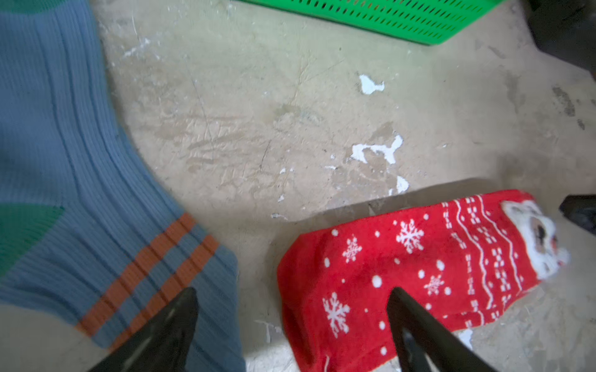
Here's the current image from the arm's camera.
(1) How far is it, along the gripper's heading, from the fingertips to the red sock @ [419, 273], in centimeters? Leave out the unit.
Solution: 4.2
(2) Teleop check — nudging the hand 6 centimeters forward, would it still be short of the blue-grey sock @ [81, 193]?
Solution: No
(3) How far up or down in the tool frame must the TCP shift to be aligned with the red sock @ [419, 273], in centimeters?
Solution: down by 3.2
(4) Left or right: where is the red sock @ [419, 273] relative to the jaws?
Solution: right
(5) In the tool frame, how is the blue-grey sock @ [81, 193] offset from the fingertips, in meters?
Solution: left by 0.114, up by 0.033, forward by 0.034
